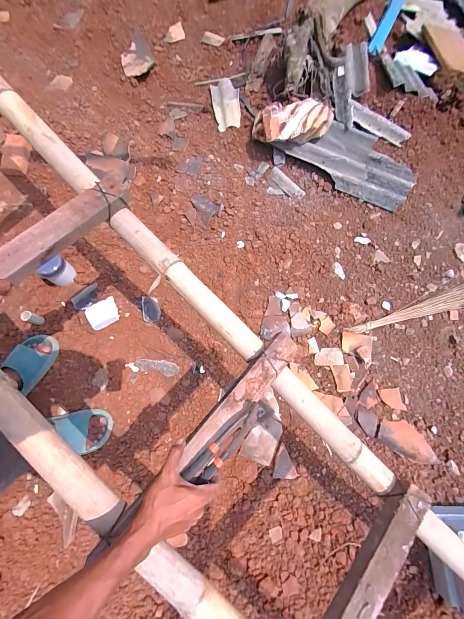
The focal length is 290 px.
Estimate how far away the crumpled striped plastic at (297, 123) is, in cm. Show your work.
Edge pixels: (254, 119), (333, 119)
Physical span ≈ 31.4 cm
Span in pixels = 333 - 254 = 79 px
Depth = focal length * physical span / span in pixels = 290 * 31.4 / 79 = 115.3 cm
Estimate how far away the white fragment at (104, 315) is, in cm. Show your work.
Edge pixels: (87, 321), (117, 307)
Physical span ≈ 11.6 cm
Span in pixels = sqrt((117 - 87)^2 + (321 - 307)^2) = 33 px
Depth = focal length * physical span / span in pixels = 290 * 11.6 / 33 = 101.9 cm
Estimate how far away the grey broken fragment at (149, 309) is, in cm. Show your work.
Edge pixels: (149, 296), (149, 323)
Physical span ≈ 9.7 cm
Span in pixels = 323 - 296 = 27 px
Depth = focal length * physical span / span in pixels = 290 * 9.7 / 27 = 104.2 cm
